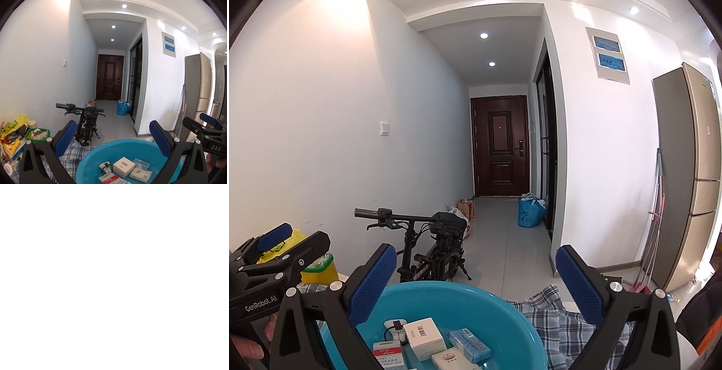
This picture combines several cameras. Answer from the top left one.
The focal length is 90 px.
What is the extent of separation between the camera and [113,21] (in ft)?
4.672

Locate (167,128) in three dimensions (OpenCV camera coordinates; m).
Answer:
(1.202, 0.731, 1.567)

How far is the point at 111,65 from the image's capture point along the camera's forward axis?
3.843 meters

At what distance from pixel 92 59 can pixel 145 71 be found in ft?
6.694

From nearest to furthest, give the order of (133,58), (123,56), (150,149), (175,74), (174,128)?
(150,149) < (175,74) < (174,128) < (133,58) < (123,56)

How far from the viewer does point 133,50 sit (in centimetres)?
255.3

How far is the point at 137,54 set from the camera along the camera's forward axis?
2125 mm

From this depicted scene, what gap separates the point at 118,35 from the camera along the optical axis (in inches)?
87.95

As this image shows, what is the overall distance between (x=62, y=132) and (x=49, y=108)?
37.40 inches

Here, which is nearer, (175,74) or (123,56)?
(175,74)

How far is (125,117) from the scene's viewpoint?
244.5 centimetres

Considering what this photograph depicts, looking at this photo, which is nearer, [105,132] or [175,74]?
[175,74]

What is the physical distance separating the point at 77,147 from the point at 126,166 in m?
0.250

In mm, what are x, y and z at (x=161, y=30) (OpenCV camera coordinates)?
(936, -1286, 1143)

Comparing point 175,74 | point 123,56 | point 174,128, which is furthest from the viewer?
point 123,56

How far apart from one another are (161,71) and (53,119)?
1.774 m

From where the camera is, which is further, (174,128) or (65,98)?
(174,128)

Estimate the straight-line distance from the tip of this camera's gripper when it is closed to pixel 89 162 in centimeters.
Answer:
20.7

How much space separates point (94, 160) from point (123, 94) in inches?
139.22

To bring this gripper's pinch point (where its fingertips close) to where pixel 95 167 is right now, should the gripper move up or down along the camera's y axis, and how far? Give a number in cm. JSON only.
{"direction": "down", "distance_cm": 21.7}

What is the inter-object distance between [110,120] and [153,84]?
1438mm

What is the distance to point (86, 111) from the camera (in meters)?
0.722

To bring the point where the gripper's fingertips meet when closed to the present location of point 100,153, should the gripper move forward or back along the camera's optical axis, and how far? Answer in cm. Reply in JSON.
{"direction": "forward", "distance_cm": 13.5}

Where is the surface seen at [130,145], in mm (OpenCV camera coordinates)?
(71, 209, 321)

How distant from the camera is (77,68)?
1498 mm

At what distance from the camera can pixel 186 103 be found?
1279mm

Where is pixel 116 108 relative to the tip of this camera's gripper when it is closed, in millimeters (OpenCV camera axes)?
(111, 435, 3019)
